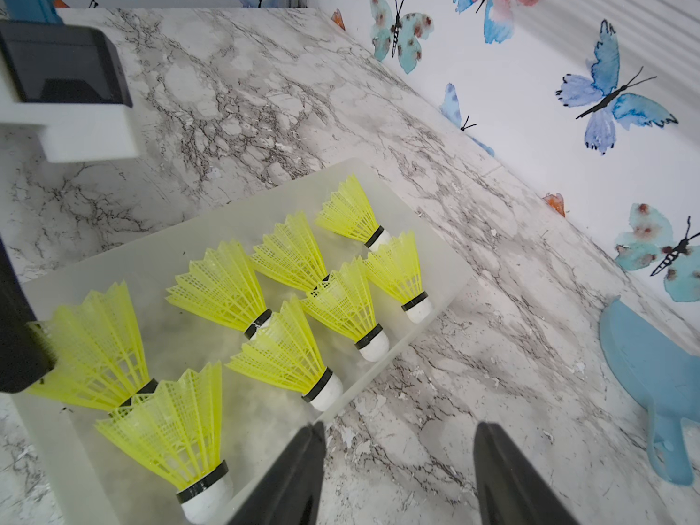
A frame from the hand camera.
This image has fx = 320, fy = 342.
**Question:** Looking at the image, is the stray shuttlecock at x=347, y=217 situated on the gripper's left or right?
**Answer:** To line up with the stray shuttlecock at x=347, y=217, the gripper must shift left.

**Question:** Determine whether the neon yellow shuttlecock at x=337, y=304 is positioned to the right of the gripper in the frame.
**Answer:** no

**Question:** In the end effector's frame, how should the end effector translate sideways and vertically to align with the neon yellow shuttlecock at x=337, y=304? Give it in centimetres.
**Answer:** The alignment correction needed for the neon yellow shuttlecock at x=337, y=304 in the gripper's frame is 4.2 cm to the left and 4.4 cm down.

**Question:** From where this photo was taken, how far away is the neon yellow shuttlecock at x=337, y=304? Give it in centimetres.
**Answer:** From the lens, the neon yellow shuttlecock at x=337, y=304 is about 24.0 cm away.

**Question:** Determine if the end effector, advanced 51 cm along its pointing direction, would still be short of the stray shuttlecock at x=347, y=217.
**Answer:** no

